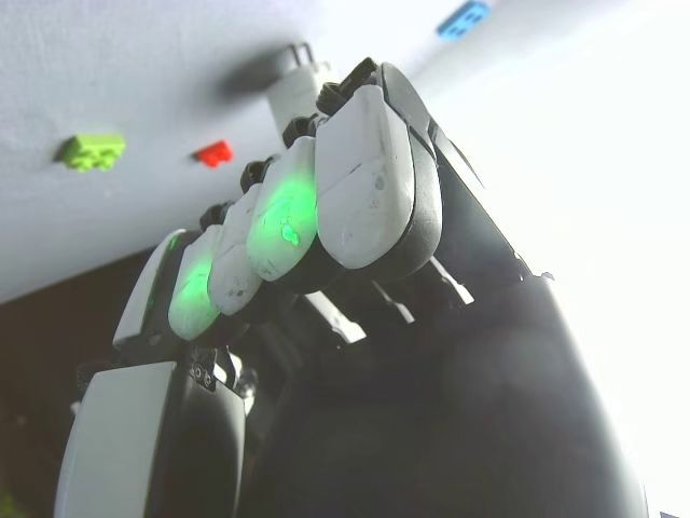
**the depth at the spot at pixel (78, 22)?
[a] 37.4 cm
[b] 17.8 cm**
b

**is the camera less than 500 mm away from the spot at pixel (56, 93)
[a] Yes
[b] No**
a

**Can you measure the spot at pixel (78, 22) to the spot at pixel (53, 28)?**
1.2 cm

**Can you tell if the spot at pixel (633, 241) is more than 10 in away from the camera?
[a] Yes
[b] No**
a

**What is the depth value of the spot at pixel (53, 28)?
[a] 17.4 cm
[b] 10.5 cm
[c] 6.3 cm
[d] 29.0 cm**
a

